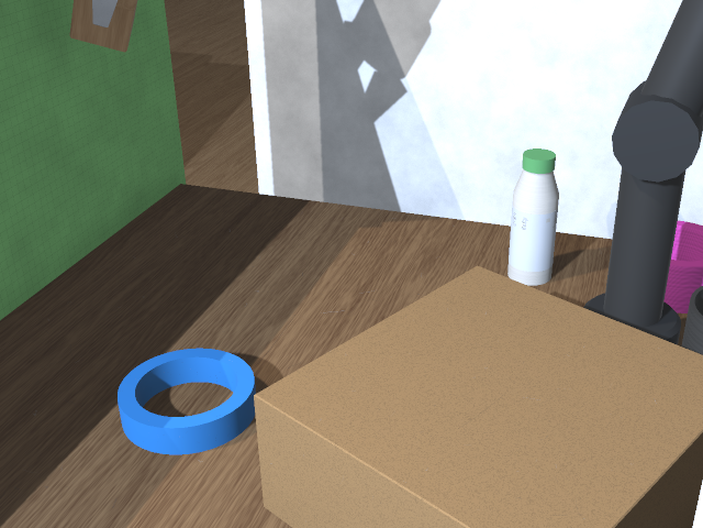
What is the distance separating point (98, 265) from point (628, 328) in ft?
1.760

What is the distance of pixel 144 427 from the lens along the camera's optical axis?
0.635m

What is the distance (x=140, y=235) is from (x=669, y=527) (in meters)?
0.633

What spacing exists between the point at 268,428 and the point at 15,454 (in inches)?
8.48

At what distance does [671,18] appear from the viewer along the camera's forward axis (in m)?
1.040

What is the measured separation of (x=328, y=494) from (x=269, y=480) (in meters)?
0.060

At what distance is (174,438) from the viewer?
633mm

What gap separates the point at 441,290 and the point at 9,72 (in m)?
0.424

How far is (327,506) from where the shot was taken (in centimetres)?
53.2

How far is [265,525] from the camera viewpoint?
0.576 metres

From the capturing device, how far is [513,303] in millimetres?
635

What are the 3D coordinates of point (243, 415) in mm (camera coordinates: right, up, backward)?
(-80, -111, -656)

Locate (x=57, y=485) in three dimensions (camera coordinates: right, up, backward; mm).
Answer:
(-201, -152, -616)

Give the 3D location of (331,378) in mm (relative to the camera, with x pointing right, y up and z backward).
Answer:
(-13, -72, -559)

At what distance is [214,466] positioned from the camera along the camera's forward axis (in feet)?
2.059

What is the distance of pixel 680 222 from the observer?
0.849 metres

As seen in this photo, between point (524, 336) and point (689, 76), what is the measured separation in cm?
21.5

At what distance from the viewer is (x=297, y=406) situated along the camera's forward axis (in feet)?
1.755
